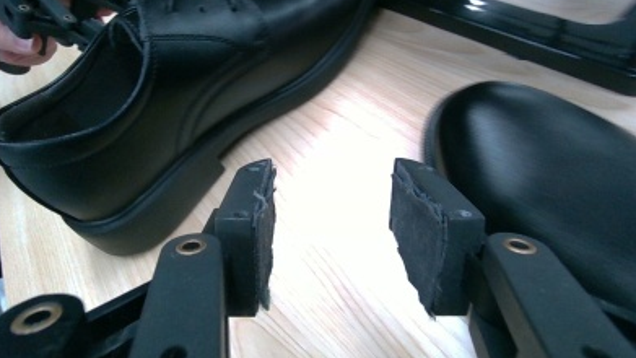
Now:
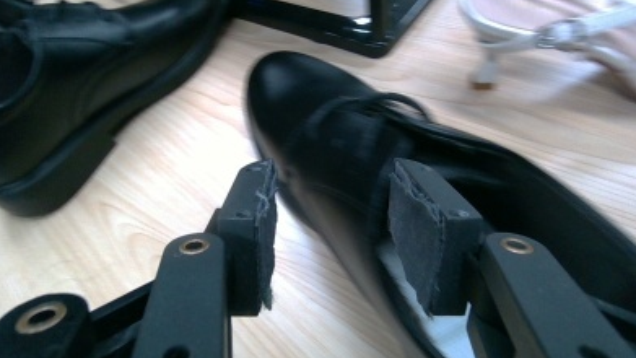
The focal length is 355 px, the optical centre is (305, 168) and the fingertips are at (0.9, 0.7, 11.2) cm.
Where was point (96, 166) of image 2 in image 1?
[200, 199]
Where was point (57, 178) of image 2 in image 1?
[154, 214]
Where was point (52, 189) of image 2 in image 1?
[147, 227]
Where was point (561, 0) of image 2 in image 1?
out of view
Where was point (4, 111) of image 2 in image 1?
[98, 135]
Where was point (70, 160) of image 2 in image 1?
[170, 192]
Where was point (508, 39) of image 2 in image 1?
out of view
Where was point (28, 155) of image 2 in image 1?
[123, 188]
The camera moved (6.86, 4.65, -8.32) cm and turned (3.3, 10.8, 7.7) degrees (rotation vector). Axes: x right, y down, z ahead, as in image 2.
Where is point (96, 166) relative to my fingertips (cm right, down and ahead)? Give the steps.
In image 1: (200, 199)
Lens distortion: small
Without the rotation = (200, 199) rotated by (-3.3, -10.8, -7.7) degrees = (128, 243)
Parallax in y = 243 − 166 = 77 px
Pixels from centre = 243 − 168 = 75 px
Depth = (focal length × move down − pixels from centre × move ahead) ÷ parallax = (355 × 4.65 − 75 × (-8.32)) ÷ 77 = (1650.75 − (-624)) ÷ 77 = 2274.75 ÷ 77 = 29.5 cm
Right of the camera = (x − centre x) × depth ÷ focal length = (96 − 305) × 29.5 ÷ 355 = -17.4 cm
Down from the camera = (y − centre y) × depth ÷ focal length = (166 − 168) × 29.5 ÷ 355 = -0.2 cm
Offset = (right, down, depth) − fingertips = (-17.4, -0.2, 29.5) − (0.9, 0.7, 11.2) = (-18.3, -0.9, 18.3) cm
Between the fingers? no
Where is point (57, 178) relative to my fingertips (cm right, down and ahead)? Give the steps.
In image 1: (154, 214)
Lens distortion: small
Without the rotation = (154, 214) rotated by (-3.3, -10.8, -7.7) degrees = (75, 268)
Parallax in y = 268 − 178 = 90 px
Pixels from centre = 268 − 168 = 100 px
Depth = (focal length × move down − pixels from centre × move ahead) ÷ parallax = (355 × 4.65 − 100 × (-8.32)) ÷ 90 = (1650.75 − (-832)) ÷ 90 = 2482.75 ÷ 90 = 27.6 cm
Right of the camera = (x − centre x) × depth ÷ focal length = (57 − 305) × 27.6 ÷ 355 = -19.3 cm
Down from the camera = (y − centre y) × depth ÷ focal length = (178 − 168) × 27.6 ÷ 355 = 0.8 cm
Offset = (right, down, depth) − fingertips = (-19.3, 0.8, 27.6) − (0.9, 0.7, 11.2) = (-20.2, 0.1, 16.4) cm
Between the fingers? no
